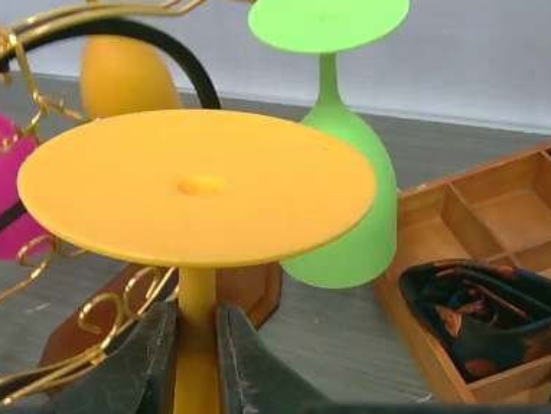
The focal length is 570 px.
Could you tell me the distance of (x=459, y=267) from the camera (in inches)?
15.62

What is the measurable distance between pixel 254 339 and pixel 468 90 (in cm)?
56.1

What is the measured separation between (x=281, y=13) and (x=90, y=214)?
0.21 m

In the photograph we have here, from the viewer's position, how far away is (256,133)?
0.14 meters

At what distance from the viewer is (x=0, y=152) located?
0.28 meters

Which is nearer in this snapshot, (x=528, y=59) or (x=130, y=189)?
(x=130, y=189)

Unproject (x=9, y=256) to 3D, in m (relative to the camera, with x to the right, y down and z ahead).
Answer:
(-0.195, 0.035, 0.394)

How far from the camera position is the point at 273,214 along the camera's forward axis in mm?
111

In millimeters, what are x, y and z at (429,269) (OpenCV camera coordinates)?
(106, 44, 409)

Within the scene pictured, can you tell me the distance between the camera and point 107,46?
1.396ft

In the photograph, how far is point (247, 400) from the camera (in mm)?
82

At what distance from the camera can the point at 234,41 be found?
662mm

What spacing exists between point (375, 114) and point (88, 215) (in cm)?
56.6

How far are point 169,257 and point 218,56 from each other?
0.62 metres

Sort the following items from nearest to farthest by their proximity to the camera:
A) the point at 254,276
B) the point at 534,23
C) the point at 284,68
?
the point at 254,276, the point at 534,23, the point at 284,68

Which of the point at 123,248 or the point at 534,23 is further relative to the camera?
the point at 534,23

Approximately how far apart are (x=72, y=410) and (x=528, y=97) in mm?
612

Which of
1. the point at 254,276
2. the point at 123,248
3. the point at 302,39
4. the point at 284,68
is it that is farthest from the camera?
the point at 284,68

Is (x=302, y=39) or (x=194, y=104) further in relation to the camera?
(x=194, y=104)

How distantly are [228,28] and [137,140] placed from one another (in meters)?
0.55

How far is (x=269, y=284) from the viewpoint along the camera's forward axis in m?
0.48

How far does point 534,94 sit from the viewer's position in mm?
600

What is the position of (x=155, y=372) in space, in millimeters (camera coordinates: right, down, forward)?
(-20, 28, 93)
